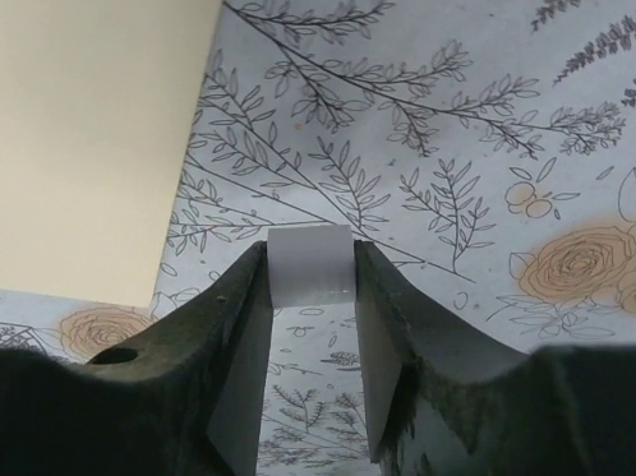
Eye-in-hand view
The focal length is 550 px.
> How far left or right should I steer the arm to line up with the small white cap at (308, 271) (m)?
left by 0.001 m
